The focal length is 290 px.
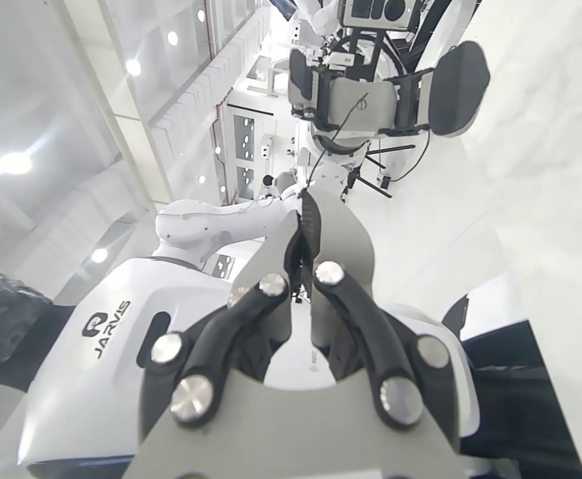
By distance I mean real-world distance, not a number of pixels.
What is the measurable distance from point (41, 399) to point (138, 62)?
5.102 metres

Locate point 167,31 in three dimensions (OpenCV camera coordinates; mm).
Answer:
(-2005, -3456, 4249)

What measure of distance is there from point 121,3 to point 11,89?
178.5cm

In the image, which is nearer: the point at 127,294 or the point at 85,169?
the point at 127,294

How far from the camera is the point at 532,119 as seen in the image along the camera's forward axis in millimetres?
240

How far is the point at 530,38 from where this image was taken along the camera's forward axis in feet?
0.833

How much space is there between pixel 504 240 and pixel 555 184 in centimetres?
6.6

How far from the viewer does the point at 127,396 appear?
1.130 ft

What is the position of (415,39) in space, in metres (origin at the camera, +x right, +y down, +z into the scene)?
(0.739, -1.176, 1.431)

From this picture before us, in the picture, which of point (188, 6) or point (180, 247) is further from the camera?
point (188, 6)

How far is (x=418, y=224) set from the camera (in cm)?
191.2

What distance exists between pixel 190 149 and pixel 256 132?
4.601 feet

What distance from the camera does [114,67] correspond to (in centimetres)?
350.0

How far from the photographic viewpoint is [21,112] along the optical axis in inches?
123.47

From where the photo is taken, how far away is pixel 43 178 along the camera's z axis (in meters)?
3.682

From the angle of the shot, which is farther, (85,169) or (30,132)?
(85,169)

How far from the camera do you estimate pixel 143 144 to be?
4414mm
